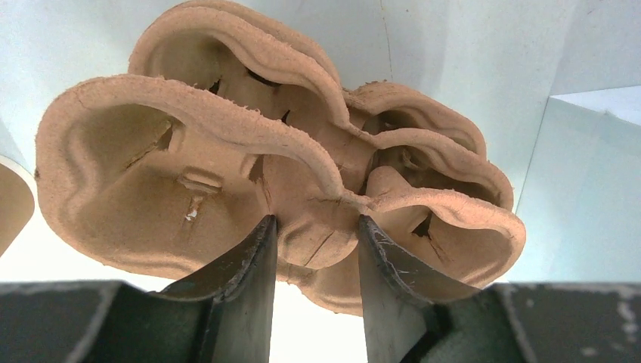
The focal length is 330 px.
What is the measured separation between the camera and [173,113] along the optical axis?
10.3 cm

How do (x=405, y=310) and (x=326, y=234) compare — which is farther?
(x=326, y=234)

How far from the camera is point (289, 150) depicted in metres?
0.112

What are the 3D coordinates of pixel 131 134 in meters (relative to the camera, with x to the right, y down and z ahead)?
(-0.073, -0.019, 0.124)

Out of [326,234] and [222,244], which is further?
[222,244]

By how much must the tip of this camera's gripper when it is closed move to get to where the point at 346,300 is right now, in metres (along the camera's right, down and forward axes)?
(0.015, 0.048, 0.032)

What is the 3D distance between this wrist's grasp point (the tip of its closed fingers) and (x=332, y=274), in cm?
3.8

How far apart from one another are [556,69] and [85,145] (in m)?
0.330

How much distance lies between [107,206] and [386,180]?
117 millimetres

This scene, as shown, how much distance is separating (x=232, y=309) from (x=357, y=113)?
13.6cm

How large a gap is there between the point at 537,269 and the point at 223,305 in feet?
1.213

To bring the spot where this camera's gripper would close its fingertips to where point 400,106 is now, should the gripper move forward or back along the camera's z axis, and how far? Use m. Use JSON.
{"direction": "forward", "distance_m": 0.031}

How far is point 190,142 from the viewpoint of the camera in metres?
0.141

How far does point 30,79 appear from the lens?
212mm

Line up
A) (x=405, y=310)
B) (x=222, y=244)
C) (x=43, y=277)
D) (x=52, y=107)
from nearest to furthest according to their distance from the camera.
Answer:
(x=405, y=310)
(x=52, y=107)
(x=222, y=244)
(x=43, y=277)

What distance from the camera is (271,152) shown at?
4.48 inches

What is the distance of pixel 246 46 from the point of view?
0.117 meters

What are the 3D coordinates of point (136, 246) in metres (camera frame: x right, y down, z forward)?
(-0.083, 0.028, 0.145)

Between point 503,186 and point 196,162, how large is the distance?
5.81 inches

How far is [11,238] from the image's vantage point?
0.759 ft

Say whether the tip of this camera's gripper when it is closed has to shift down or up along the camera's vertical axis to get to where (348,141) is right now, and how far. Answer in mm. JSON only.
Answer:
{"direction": "up", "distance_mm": 37}

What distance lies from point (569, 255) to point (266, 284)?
30.5cm

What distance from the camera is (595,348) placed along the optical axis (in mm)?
29

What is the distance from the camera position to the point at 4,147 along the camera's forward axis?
22.9 cm

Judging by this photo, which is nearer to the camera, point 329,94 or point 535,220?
point 329,94

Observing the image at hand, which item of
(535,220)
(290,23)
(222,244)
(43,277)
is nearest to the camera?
(222,244)

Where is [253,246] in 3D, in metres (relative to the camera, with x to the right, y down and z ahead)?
(-0.022, 0.020, 0.103)
